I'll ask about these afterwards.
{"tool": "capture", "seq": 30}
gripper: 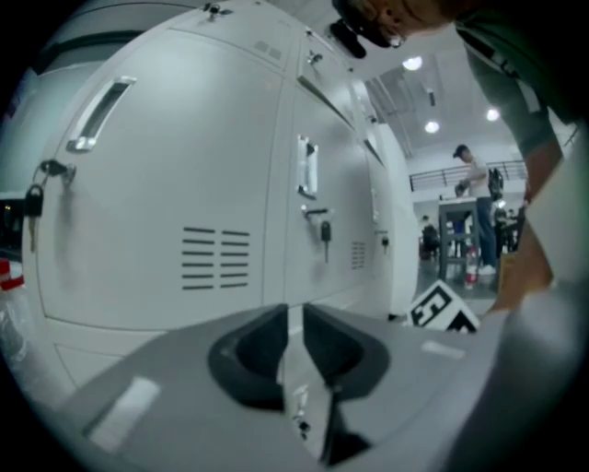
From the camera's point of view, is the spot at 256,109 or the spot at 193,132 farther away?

It would be the spot at 256,109.

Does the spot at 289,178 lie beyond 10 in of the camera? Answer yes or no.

No.

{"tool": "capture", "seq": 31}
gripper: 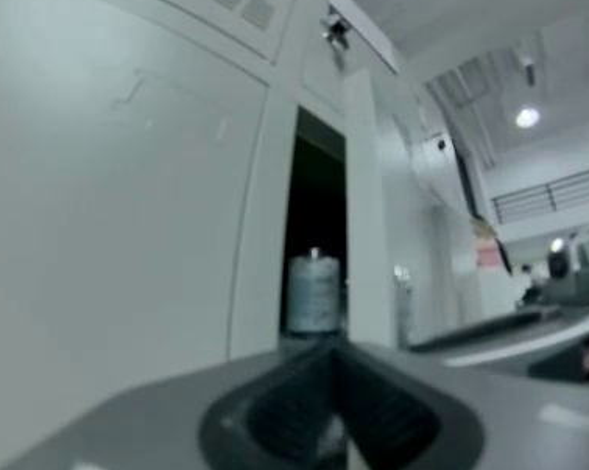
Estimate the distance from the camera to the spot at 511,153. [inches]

Somewhere near 177 in.

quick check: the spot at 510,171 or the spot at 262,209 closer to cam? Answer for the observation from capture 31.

Going with the spot at 262,209.

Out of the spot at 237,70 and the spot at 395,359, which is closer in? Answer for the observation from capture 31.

It's the spot at 395,359.

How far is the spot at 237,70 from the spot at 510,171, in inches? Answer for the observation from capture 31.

Roughly 290 in in a straight line.

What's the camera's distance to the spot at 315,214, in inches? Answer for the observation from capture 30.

Roughly 8 in from the viewpoint.

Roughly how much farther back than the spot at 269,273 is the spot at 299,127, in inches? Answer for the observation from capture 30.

Close to 2 in.

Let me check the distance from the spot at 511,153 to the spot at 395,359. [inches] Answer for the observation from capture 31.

~300 in

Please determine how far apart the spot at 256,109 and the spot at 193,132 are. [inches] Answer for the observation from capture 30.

Around 4 in.

